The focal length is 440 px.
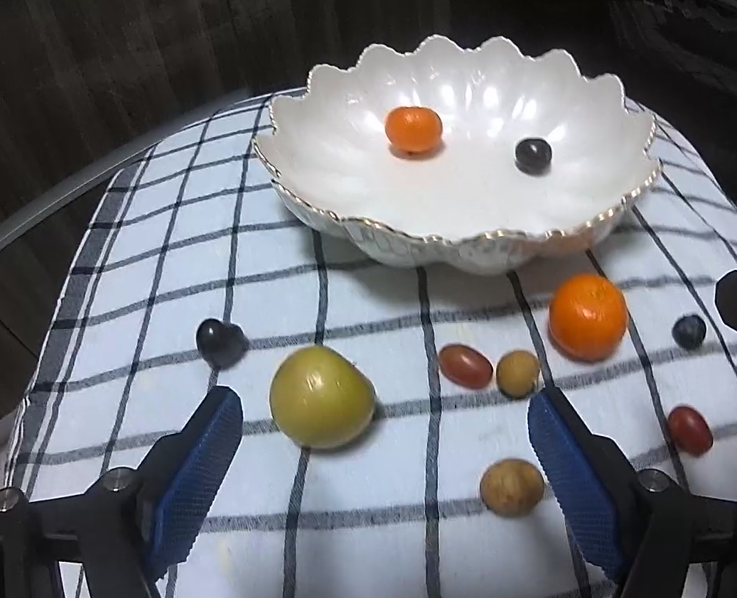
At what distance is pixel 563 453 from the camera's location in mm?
87

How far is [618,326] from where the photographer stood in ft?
0.65

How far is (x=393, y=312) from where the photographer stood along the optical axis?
0.26 meters

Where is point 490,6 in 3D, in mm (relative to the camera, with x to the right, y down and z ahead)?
(208, -500, 606)

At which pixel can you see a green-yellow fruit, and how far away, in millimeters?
[321, 398], 181 millimeters

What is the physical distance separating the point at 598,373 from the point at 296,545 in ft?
0.57

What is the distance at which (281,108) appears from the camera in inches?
12.42

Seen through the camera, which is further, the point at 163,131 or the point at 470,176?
the point at 163,131

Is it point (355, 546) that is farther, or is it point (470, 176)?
point (470, 176)

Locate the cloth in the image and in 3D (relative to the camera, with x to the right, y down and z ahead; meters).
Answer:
(389, 574), at (0.008, 0.120, 0.162)

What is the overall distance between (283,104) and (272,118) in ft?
0.07

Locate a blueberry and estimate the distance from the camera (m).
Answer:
(689,330), 0.202 m

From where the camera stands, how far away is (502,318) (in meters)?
0.24

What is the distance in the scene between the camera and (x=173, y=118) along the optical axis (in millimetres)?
592

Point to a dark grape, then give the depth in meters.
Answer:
(533, 155), 0.300 meters

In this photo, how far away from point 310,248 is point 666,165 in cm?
31.4

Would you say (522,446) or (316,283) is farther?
(316,283)

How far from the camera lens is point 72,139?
0.51m

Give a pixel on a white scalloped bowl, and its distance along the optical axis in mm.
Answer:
(359, 190), 324 mm

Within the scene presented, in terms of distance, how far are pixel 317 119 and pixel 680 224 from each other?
303 mm

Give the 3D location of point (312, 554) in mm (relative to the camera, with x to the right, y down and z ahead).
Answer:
(-26, 115, 171)

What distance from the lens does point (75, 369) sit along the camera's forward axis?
25.1 centimetres
